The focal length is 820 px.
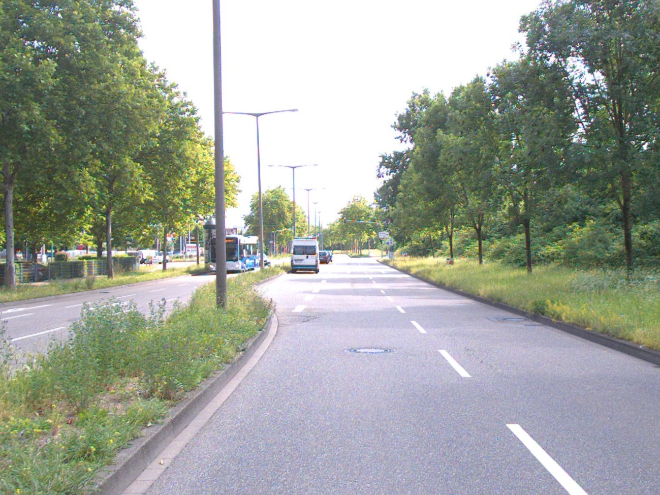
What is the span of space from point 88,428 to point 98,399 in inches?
69.8

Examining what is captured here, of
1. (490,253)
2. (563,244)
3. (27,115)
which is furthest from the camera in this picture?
(490,253)

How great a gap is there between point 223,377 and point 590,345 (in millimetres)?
7506

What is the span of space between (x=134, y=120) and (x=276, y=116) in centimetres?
1502

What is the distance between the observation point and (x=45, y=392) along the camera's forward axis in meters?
7.55

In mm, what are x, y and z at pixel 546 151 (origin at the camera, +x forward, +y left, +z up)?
(24965, -6670, 2813)

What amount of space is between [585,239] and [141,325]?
106 ft

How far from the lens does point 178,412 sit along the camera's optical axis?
7432 mm

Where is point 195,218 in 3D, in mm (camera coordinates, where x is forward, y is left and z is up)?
(73107, 11812, 2435)

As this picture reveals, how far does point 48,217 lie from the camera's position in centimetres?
5122

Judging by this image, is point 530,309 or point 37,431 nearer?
point 37,431

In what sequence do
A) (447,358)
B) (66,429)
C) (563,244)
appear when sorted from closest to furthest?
(66,429) → (447,358) → (563,244)

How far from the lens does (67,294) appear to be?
3730 centimetres

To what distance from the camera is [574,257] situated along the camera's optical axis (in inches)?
1464

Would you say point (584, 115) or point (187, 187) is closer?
point (584, 115)

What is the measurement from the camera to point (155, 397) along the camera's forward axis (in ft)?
24.2

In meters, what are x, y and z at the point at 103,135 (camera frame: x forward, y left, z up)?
(36.89, 10.02, 4.73)

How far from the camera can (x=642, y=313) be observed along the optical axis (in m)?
15.5

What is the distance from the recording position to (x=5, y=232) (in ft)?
196

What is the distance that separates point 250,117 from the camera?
175ft

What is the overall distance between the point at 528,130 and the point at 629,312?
12208mm

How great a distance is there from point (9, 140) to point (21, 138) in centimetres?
236

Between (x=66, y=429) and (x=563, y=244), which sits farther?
(x=563, y=244)
